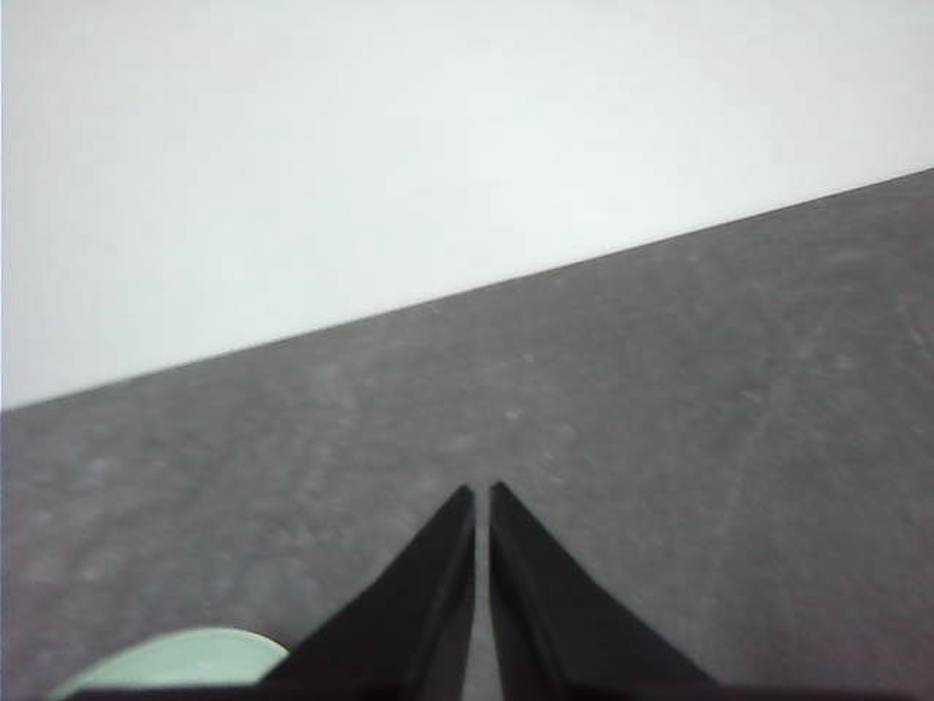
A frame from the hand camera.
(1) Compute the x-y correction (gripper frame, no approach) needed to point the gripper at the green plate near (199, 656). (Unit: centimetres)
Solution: Left by 14.8 centimetres, down by 20.6 centimetres
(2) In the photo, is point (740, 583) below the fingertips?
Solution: Yes
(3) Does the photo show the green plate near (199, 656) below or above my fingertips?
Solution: Below
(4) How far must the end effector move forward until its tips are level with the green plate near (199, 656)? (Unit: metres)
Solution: Roughly 0.163 metres
